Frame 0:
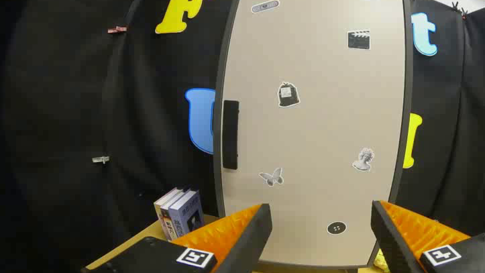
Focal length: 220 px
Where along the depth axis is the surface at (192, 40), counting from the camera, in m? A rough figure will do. about 0.89 m
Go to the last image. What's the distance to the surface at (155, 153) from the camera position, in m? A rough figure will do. about 1.01 m
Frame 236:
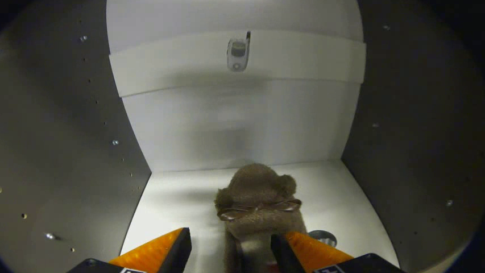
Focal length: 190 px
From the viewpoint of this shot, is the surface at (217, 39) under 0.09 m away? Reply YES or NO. NO
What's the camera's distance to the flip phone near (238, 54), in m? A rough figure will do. about 0.20 m
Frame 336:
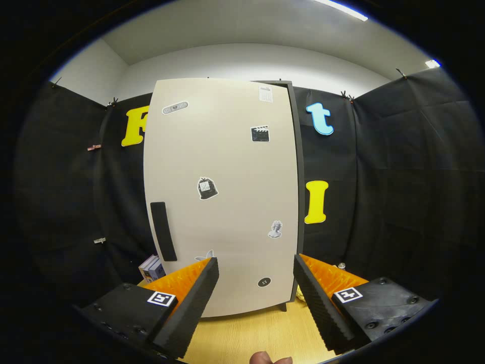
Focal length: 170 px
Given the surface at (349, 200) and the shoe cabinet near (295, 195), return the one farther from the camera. the surface at (349, 200)
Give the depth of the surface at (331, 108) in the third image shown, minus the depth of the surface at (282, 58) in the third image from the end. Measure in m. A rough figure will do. 0.53 m
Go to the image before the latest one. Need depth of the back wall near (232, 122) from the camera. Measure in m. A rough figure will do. about 0.25 m
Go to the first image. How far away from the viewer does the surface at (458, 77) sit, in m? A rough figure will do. about 0.64 m
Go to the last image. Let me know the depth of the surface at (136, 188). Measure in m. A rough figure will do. about 0.80 m
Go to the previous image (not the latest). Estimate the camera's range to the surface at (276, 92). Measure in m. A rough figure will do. about 0.23 m
